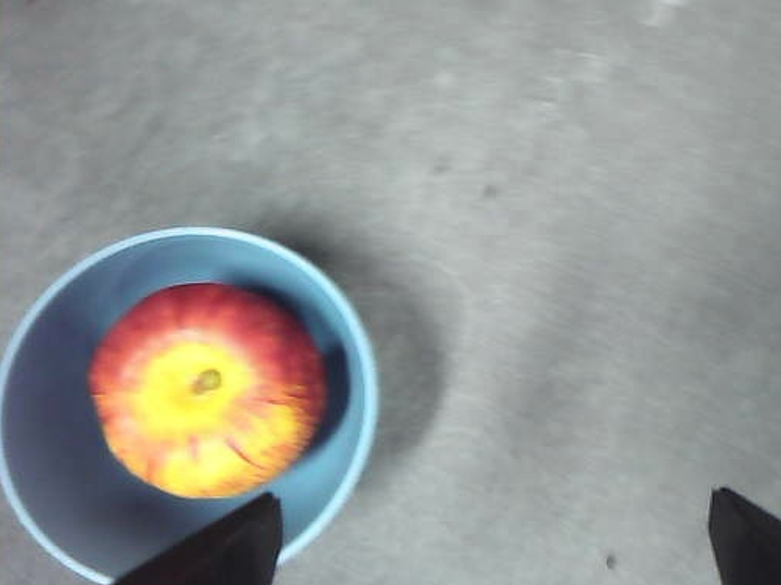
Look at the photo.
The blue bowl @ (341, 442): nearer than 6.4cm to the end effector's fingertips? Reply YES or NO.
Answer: NO
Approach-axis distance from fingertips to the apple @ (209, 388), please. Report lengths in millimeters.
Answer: 99mm
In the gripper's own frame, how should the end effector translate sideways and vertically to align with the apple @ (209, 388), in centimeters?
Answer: left by 9.2cm, down by 2.1cm
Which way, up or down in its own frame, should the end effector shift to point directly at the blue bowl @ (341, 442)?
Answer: down
